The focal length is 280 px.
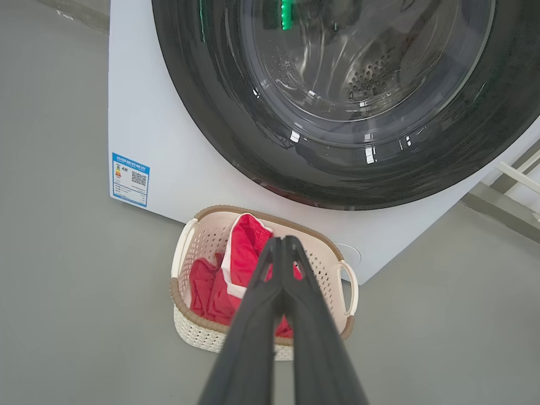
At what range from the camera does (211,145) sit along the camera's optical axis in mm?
493

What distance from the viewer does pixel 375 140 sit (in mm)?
432

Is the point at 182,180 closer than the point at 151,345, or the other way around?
the point at 151,345

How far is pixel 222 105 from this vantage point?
16.11 inches

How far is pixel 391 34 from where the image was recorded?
1.175ft

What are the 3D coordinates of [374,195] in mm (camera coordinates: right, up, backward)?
(174, 12, -440)

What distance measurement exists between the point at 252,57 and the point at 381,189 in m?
0.283

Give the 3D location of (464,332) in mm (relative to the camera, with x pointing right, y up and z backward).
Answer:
(559, -374, -711)

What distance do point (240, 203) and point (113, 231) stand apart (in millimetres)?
239

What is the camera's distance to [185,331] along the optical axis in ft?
1.316

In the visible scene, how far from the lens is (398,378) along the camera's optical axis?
0.527 m

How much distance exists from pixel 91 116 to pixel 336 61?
619 millimetres

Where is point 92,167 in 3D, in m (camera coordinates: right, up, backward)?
(-0.374, 0.073, -0.603)

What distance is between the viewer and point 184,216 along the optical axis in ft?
1.949

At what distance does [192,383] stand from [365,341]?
366mm

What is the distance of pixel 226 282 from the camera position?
0.424 m

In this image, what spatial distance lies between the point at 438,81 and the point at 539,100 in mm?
122

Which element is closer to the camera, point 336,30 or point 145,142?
point 336,30

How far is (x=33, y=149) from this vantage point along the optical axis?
573 mm

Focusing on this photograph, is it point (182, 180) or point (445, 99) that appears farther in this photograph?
point (182, 180)

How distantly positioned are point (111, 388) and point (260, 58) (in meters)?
0.502
